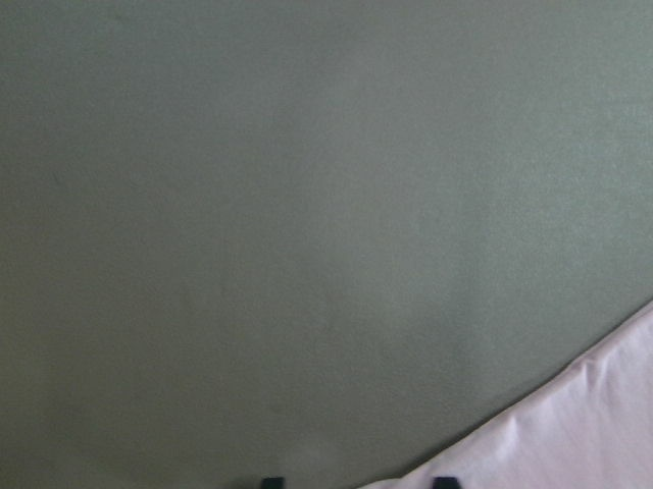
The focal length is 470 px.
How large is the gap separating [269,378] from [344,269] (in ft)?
0.15

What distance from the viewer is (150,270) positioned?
163 millimetres

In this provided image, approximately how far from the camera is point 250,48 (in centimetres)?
17.9

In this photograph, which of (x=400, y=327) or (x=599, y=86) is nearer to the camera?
(x=400, y=327)

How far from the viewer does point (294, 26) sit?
0.596 feet

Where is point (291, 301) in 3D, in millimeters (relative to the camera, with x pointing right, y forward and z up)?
(-12, 165, -19)

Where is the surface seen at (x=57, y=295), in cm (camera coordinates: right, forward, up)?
(-9.1, 15.9, -1.6)

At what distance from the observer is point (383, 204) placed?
173 mm

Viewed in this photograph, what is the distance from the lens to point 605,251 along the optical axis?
0.581 ft

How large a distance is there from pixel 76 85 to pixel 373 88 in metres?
0.11

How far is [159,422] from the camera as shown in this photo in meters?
0.16

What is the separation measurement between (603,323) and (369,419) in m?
0.09

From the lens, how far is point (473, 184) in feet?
0.58

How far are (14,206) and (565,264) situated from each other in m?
0.20

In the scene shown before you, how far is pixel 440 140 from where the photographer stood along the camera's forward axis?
0.18 metres

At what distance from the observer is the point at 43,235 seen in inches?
6.38

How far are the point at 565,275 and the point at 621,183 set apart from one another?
0.04m

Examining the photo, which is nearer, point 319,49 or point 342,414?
point 342,414

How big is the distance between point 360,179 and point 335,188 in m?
0.01

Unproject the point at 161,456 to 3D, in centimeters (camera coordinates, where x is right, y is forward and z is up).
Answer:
(-5.4, 15.4, -6.8)

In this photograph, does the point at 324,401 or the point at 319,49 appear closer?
the point at 324,401
